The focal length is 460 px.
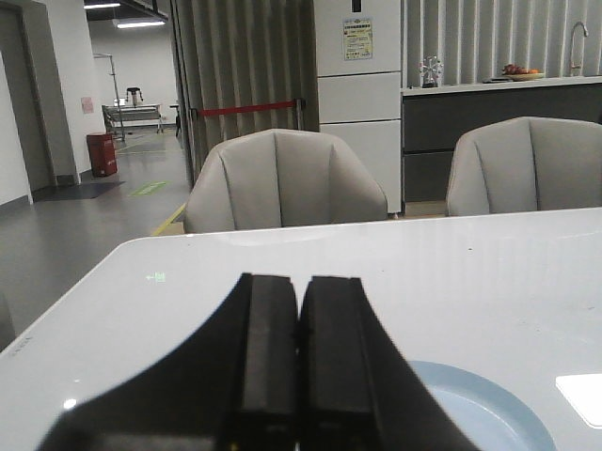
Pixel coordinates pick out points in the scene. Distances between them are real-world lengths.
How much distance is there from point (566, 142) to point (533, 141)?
2.71 inches

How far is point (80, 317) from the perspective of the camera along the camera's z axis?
0.607m

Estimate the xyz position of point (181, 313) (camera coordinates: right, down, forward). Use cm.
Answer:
(-15.6, 14.0, 59.7)

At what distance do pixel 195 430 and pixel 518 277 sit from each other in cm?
65.2

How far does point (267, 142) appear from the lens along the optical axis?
1.203 metres

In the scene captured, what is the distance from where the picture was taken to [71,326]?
1.911 ft

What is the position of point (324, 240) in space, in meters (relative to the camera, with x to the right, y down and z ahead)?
(0.040, 0.064, 0.835)

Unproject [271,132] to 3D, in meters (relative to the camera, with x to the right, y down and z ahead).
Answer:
(-0.081, -0.195, 1.234)

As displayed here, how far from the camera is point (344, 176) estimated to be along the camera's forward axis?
45.30 inches

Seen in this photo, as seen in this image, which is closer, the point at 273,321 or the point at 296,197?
the point at 273,321

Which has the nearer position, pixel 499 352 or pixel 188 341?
pixel 188 341

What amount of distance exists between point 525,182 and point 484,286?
0.586 metres

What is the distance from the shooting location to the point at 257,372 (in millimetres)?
80

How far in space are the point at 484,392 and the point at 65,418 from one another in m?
0.411

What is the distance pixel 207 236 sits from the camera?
90.6cm

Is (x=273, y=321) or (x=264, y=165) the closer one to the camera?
(x=273, y=321)

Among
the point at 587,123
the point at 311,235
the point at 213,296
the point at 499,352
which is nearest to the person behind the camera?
the point at 499,352

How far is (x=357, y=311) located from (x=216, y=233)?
835 millimetres

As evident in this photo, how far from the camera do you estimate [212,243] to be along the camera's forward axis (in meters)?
0.860

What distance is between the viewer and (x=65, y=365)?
1.636 feet

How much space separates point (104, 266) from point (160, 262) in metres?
0.093

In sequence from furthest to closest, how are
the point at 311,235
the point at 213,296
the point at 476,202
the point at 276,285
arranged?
the point at 476,202
the point at 311,235
the point at 213,296
the point at 276,285

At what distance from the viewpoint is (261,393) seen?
7.4 cm
